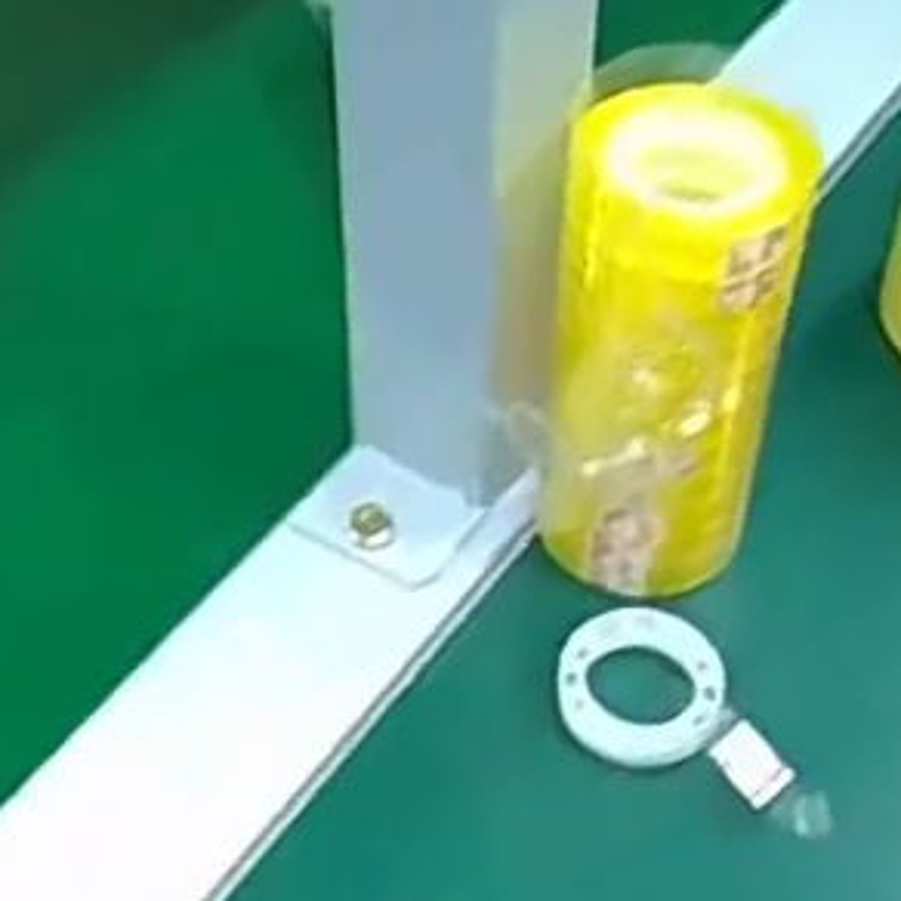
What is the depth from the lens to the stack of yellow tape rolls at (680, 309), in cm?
38.8
